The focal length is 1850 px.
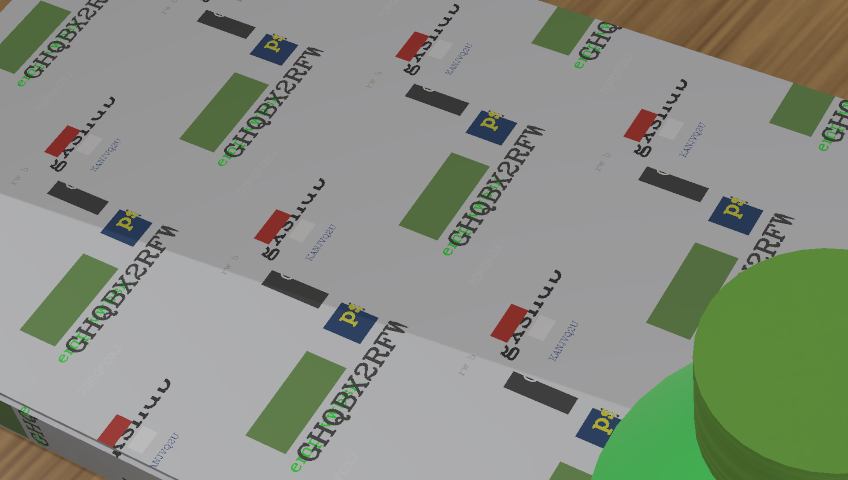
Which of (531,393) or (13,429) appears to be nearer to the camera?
(531,393)

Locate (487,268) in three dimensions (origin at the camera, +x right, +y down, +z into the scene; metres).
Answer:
(0.012, 0.005, 0.356)

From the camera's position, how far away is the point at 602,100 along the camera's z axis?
1.243 feet

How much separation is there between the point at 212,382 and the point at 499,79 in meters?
0.091

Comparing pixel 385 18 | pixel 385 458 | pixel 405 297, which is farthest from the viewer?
pixel 385 18

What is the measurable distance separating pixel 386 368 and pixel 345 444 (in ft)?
0.058

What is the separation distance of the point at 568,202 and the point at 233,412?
0.078m

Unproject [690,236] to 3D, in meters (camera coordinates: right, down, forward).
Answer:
(0.051, -0.001, 0.354)

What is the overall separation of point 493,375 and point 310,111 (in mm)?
79

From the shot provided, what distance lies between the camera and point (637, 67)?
0.383 metres

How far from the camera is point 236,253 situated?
0.366 meters

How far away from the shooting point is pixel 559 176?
1.207ft

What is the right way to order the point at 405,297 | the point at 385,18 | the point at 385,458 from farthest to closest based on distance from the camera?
1. the point at 385,18
2. the point at 405,297
3. the point at 385,458

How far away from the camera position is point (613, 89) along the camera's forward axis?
38.0 centimetres

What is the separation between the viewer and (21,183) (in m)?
0.385

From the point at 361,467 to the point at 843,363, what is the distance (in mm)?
144

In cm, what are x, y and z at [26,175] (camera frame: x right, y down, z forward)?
(-8.3, -1.4, 38.7)

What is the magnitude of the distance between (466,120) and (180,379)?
3.20 inches

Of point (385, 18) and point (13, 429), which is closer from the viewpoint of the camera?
point (13, 429)

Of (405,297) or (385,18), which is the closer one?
(405,297)

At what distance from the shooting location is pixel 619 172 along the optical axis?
0.367m

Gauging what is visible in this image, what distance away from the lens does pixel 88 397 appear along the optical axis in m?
0.349

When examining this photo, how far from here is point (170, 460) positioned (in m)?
0.338
